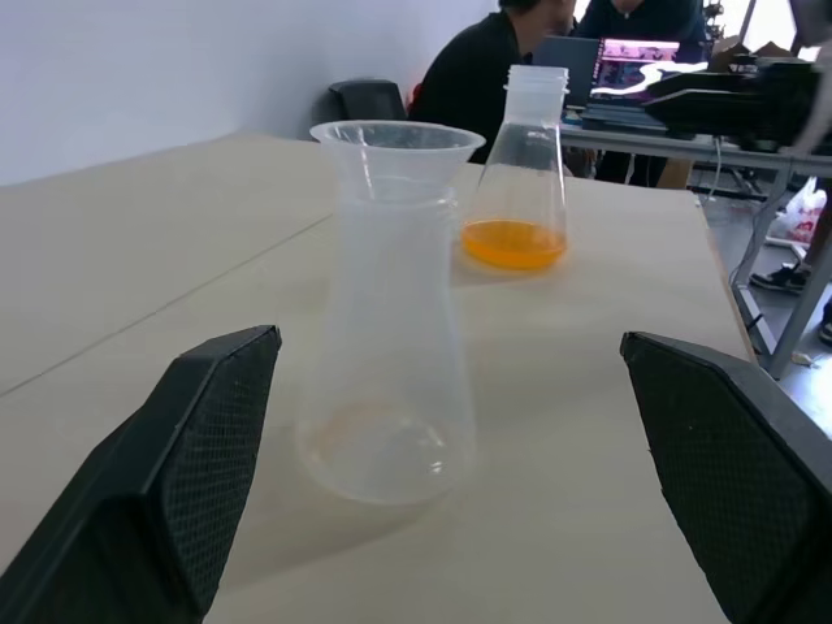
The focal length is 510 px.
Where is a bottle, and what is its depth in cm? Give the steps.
Pixel: (515, 220)
Edges: (513, 268), (514, 66)
Size in the image = √((514 - 513)² + (268 - 66)²) = 202 px
Physical size ≈ 15.2 cm
Depth = focal length × physical size / size in the image = 510 × 15.2 / 202 = 38.4 cm
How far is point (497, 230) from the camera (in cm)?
41.2
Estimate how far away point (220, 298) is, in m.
0.385
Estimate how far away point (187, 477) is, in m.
0.062
